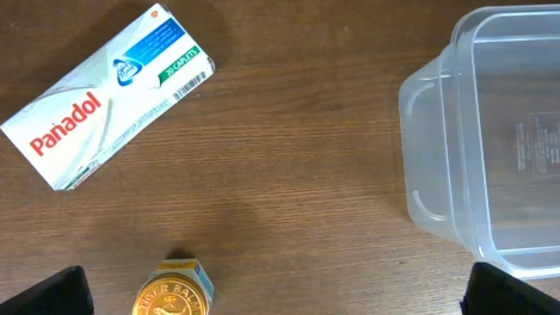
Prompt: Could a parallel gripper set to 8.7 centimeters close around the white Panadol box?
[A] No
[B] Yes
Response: B

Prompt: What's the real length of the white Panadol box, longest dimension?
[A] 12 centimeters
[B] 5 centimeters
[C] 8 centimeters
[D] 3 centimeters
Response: A

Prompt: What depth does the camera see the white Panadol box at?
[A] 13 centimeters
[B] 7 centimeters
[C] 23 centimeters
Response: C

